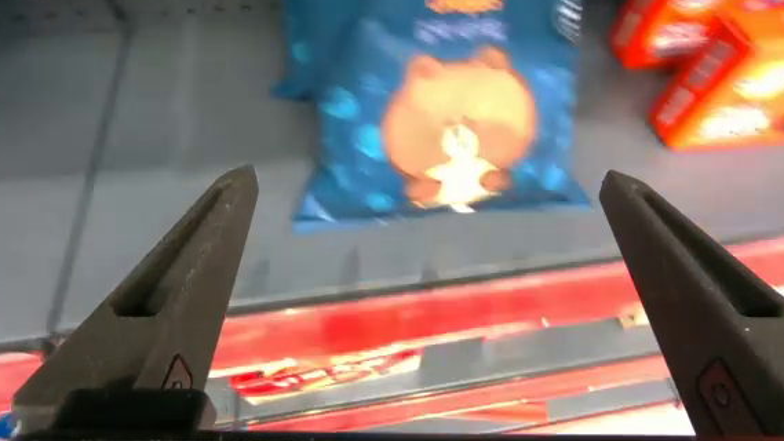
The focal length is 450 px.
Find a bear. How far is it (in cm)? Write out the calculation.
Pixel: (459, 126)
Edge pixels: (384, 139), (536, 123)
Size in the image = sqrt((536 - 384)**2 + (139 - 123)**2) = 153 px
Real size ~ 8.7 cm
Distance from the camera = focal length * real size / size in the image = 450 * 8.7 / 153 = 25.6 cm
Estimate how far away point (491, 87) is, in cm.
24.4
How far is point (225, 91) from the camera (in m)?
0.383
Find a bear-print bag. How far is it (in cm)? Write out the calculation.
Pixel: (447, 94)
Edge pixels: (320, 88), (575, 88)
Size in the image = 575 - 320 = 255 px
Real size ~ 14.5 cm
Distance from the camera = focal length * real size / size in the image = 450 * 14.5 / 255 = 25.6 cm
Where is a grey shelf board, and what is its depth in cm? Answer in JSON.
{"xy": [36, 79], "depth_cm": 38.2}
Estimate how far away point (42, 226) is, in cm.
30.6
